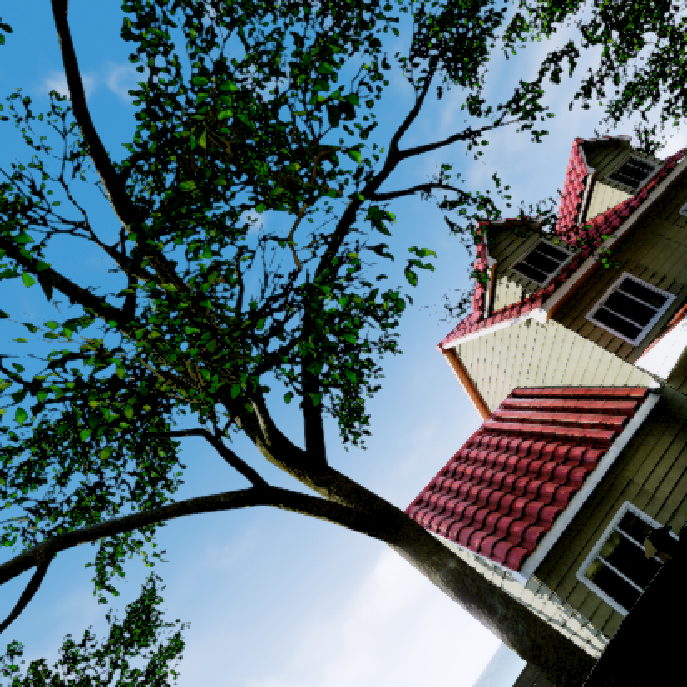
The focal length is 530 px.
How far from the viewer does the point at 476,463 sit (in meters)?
14.1

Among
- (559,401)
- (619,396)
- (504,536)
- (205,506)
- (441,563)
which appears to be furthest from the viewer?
(559,401)

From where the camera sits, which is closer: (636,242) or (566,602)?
(566,602)

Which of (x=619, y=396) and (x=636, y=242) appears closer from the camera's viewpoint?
(x=619, y=396)

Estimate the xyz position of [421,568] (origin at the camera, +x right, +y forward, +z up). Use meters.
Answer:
(1.24, 8.17, -3.43)

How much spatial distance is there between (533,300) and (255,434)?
25.0 ft

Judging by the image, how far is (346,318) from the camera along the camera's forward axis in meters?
5.59

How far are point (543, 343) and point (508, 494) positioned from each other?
13.6ft

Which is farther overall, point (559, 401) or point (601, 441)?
point (559, 401)

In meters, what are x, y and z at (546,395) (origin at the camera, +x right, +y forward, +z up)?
(5.74, 14.47, -1.46)

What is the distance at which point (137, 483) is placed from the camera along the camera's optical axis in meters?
12.3

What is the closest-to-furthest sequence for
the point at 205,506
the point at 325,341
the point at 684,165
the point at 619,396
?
1. the point at 325,341
2. the point at 205,506
3. the point at 619,396
4. the point at 684,165

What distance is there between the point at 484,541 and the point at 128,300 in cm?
864

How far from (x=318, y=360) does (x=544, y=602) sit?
850 cm

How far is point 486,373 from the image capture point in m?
16.9

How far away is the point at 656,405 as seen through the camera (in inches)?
468

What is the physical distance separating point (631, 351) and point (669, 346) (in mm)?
1327

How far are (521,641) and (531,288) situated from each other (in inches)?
342

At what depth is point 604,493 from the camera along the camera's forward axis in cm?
1096

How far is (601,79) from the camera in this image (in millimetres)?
13644

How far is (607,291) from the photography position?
1295cm

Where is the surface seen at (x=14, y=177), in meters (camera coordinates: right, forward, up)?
(-7.15, 12.38, 3.67)

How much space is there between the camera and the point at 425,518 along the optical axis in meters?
13.5
